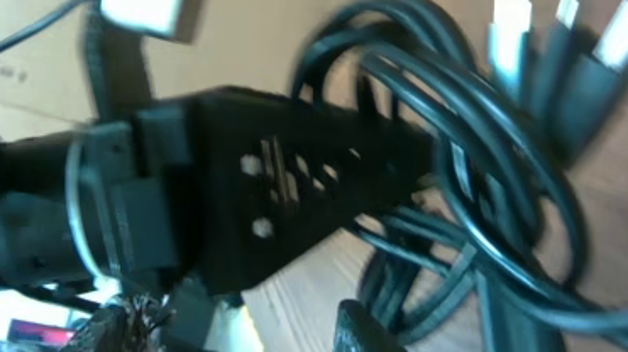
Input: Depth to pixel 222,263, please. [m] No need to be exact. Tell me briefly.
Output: Pixel 222,263 has a depth from the camera of 0.18 metres.
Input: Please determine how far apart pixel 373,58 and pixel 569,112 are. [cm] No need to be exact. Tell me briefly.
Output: Going straight from pixel 373,58 to pixel 569,112 covers 5 centimetres.
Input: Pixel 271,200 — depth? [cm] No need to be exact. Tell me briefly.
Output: From the lens, pixel 271,200 is about 18 centimetres away.
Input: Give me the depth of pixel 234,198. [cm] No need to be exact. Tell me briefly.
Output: Pixel 234,198 is at a depth of 18 centimetres.
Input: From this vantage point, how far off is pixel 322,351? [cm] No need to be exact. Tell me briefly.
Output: Pixel 322,351 sits 61 centimetres from the camera.
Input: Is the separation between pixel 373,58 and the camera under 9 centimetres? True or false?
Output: False.
